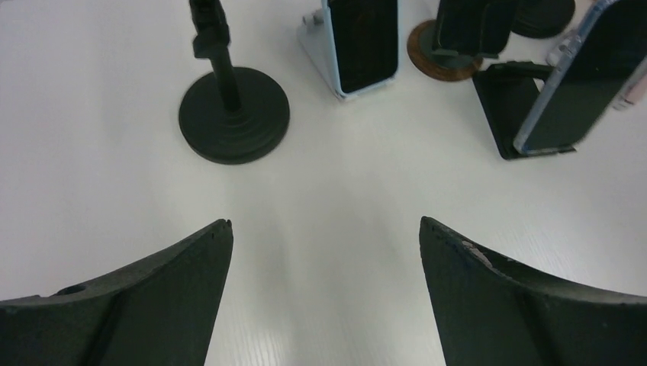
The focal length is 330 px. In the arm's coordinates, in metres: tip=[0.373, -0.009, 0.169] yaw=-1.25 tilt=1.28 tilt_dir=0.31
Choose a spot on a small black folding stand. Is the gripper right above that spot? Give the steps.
Small black folding stand: at (234, 108)
Spot straight below the gripper: (321, 274)
Error right in the image ≈ -0.086 m
Error up in the image ≈ 0.155 m
Image right, in the arm's axes = (cos(yaw), sin(yaw)) = (cos(-1.25), sin(-1.25)) = (0.315, -0.949)
Image up, in the arm's axes = (-sin(yaw), cos(yaw)) = (0.949, 0.315)
Move = error right · image right + error up · image up = -0.086 · (0.315, -0.949) + 0.155 · (0.949, 0.315) = (0.120, 0.130) m
New position = tip + move = (0.373, -0.009) + (0.120, 0.130) = (0.493, 0.121) m
Length of the move = √(0.120² + 0.130²) = 0.177 m
Lined up (within 0.02 m)? 0.177 ≥ 0.02, so no
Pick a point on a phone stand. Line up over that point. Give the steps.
Phone stand: at (445, 68)
Spot straight below the gripper: (321, 274)
Error right in the image ≈ 0.143 m
Error up in the image ≈ 0.228 m
Image right, in the arm's axes = (cos(yaw), sin(yaw)) = (cos(-1.25), sin(-1.25)) = (0.315, -0.949)
Image up, in the arm's axes = (-sin(yaw), cos(yaw)) = (0.949, 0.315)
Move = error right · image right + error up · image up = 0.143 · (0.315, -0.949) + 0.228 · (0.949, 0.315) = (0.261, -0.064) m
New position = tip + move = (0.373, -0.009) + (0.261, -0.064) = (0.634, -0.073) m
Length of the move = √(0.261² + (-0.064)²) = 0.269 m
Lined up already (within 0.02 m)? 0.269 ≥ 0.02, so no
